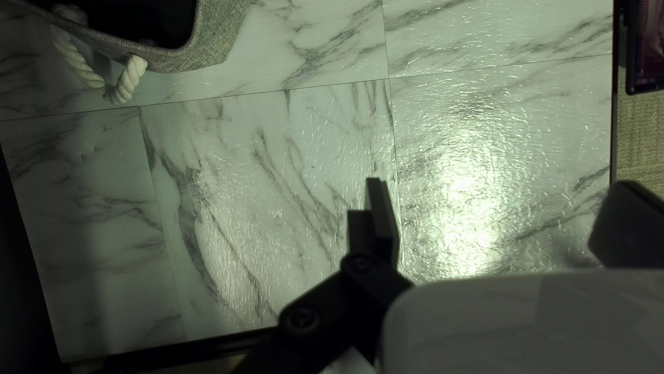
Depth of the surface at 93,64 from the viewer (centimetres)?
42.5 cm
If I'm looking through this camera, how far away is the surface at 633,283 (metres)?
0.074 m
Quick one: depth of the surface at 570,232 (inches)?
21.4 in
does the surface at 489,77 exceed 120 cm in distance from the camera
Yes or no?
no
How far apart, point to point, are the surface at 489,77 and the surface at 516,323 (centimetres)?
48.6 cm
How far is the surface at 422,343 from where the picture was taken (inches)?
2.6 in
